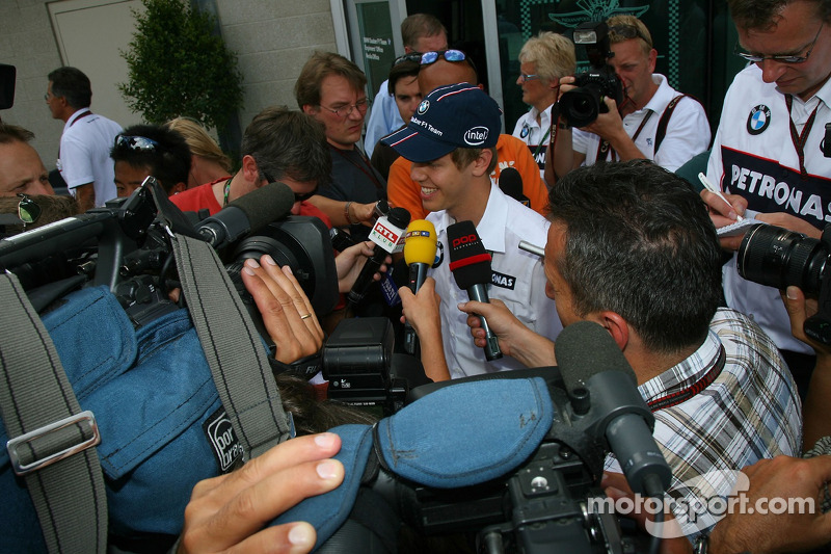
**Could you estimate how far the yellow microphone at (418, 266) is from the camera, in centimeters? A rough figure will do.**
Depth: 135 cm.

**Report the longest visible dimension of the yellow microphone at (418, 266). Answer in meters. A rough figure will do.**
It's 0.25 m long.

